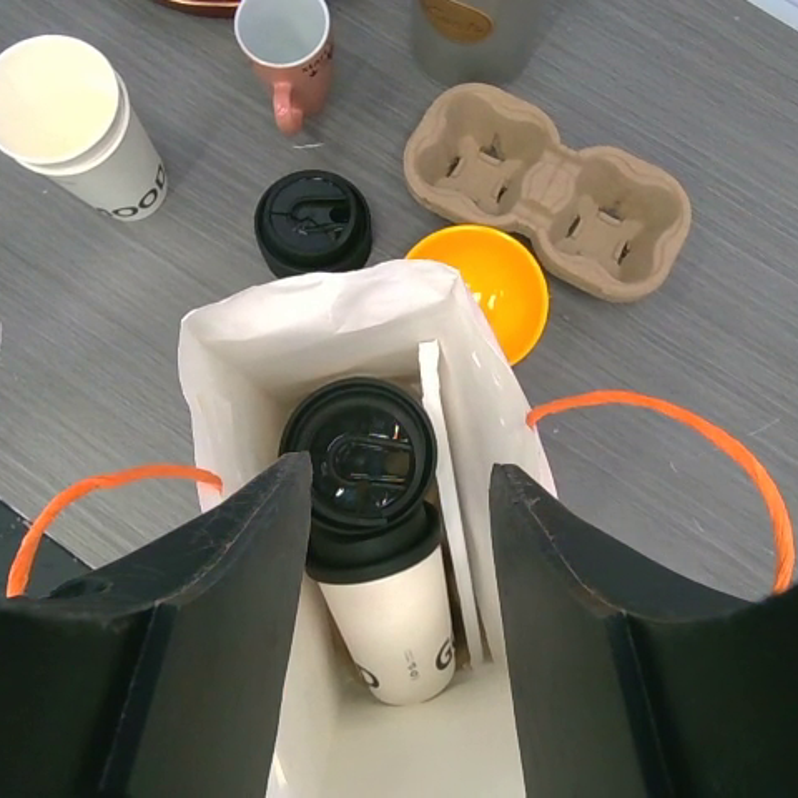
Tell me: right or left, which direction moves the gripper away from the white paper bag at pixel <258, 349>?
right
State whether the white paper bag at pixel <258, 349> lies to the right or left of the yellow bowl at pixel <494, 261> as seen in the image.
left
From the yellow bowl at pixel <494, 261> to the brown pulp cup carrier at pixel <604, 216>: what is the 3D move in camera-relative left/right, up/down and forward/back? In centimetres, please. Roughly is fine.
right by 9 cm / up by 4 cm / forward by 3 cm
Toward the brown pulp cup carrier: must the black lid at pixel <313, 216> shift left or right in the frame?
right
